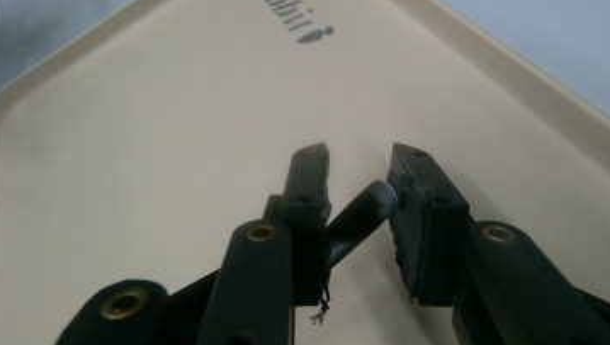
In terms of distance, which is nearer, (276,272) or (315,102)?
(276,272)

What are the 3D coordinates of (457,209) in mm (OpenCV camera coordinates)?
(30, 7, 72)

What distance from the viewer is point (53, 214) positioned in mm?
201

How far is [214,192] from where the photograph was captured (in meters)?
0.168

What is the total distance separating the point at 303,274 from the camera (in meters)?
0.079

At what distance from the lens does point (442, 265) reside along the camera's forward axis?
7.7 cm

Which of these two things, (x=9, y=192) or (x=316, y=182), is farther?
(x=9, y=192)

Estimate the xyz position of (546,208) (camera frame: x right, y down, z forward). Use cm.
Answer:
(7.8, 1.1, 11.5)

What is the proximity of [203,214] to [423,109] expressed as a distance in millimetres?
105

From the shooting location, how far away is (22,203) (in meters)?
0.215

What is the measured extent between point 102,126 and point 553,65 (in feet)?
0.765

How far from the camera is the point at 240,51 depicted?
20.9 cm

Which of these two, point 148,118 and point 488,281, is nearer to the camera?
point 488,281

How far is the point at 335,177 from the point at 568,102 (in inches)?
3.37

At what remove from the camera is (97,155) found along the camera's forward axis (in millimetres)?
211

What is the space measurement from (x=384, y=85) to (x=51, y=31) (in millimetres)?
302

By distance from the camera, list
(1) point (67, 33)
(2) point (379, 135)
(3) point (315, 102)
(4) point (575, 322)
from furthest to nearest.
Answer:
1. (1) point (67, 33)
2. (3) point (315, 102)
3. (2) point (379, 135)
4. (4) point (575, 322)

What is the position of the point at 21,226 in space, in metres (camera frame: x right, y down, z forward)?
(-0.153, 0.029, 0.206)

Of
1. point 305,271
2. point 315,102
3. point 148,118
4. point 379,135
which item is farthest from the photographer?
point 148,118

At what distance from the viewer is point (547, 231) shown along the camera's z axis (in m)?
0.112

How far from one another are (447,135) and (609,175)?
5.2 cm

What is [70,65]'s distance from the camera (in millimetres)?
268

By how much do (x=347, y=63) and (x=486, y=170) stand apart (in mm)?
83
